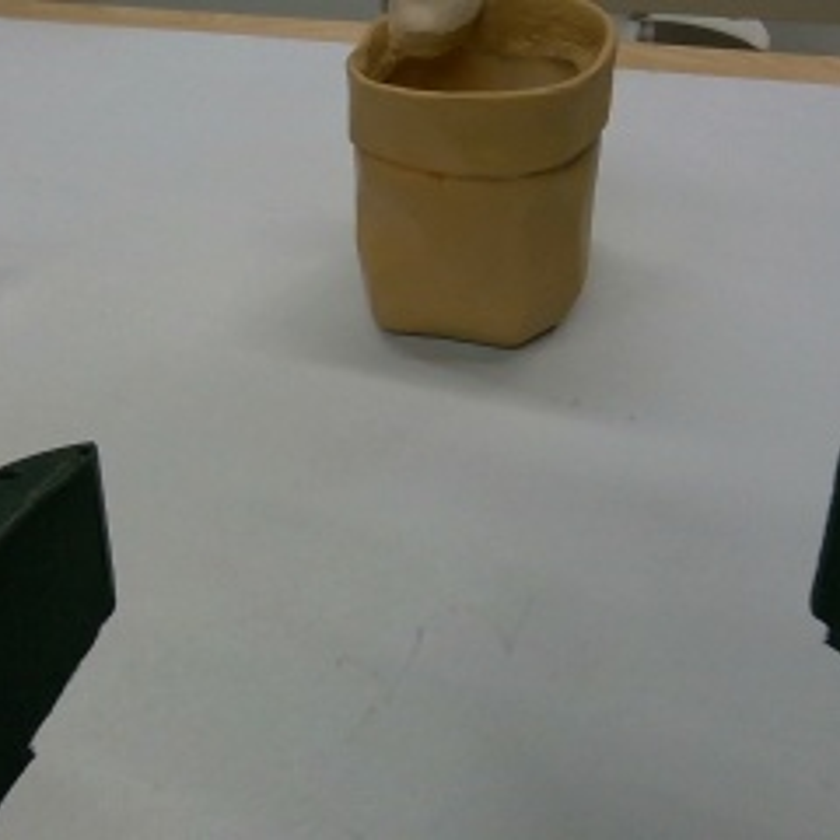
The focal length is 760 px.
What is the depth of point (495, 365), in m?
0.216
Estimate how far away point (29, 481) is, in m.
0.078
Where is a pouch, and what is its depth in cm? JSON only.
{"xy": [484, 183], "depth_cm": 18.1}
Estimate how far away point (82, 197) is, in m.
0.305
